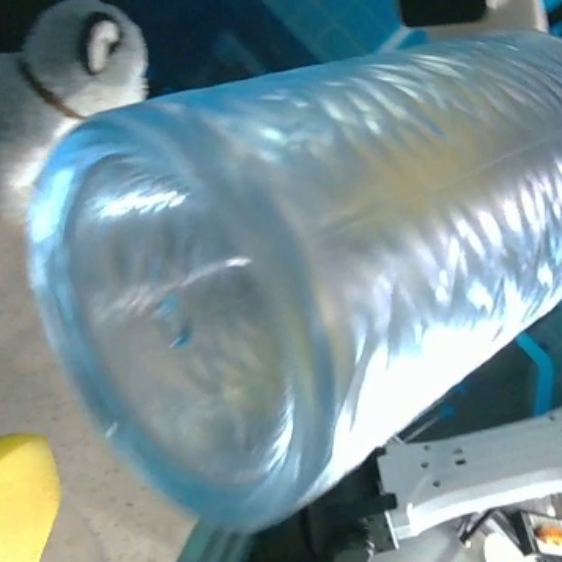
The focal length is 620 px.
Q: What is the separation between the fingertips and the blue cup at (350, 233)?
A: ~1.4 inches
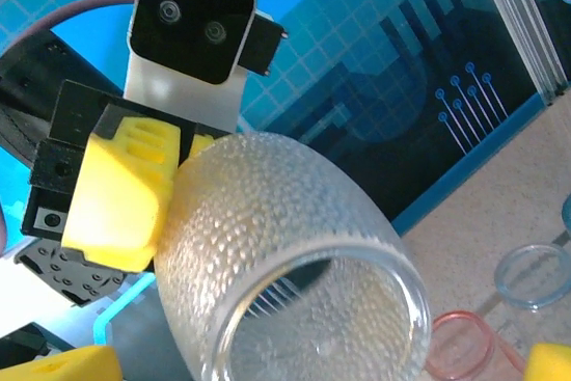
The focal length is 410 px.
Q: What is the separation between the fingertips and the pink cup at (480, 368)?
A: ~9.5 inches
